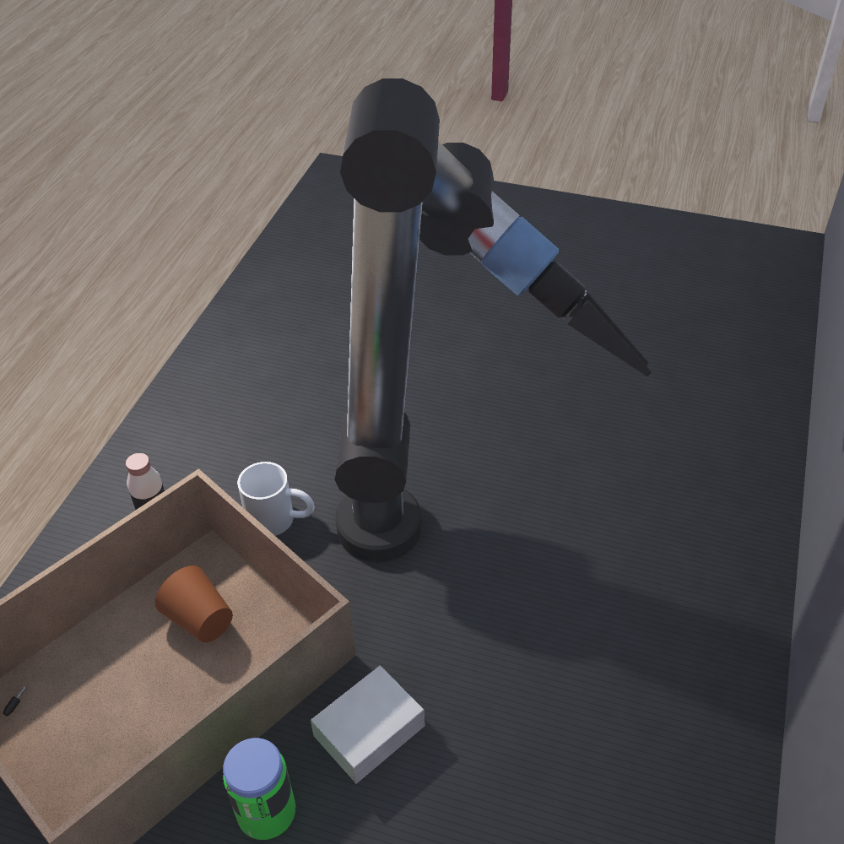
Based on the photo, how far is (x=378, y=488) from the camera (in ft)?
4.21

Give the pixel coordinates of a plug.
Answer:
(13, 703)

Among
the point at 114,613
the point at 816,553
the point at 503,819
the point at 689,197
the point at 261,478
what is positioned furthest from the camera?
the point at 689,197

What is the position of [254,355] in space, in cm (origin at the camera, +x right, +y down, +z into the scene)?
(-27.9, -11.0, 168.1)

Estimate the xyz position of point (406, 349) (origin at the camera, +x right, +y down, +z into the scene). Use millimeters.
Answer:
(-18, -83, 1156)

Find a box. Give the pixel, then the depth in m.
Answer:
[368, 723], 1.171 m

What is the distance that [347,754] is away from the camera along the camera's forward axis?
3.759 feet

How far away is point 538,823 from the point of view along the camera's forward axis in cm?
112.8

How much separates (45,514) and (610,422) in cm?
134.5

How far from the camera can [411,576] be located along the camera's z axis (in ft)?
4.47

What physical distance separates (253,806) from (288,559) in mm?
304

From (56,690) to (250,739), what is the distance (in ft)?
1.05

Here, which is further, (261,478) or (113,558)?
(261,478)

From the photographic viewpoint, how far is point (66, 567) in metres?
1.25

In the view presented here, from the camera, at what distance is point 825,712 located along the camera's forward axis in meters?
1.00

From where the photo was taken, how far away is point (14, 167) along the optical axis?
3266 millimetres

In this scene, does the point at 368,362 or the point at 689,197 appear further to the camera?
the point at 689,197

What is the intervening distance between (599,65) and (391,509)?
2.81 m

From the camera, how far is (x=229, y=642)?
4.246ft
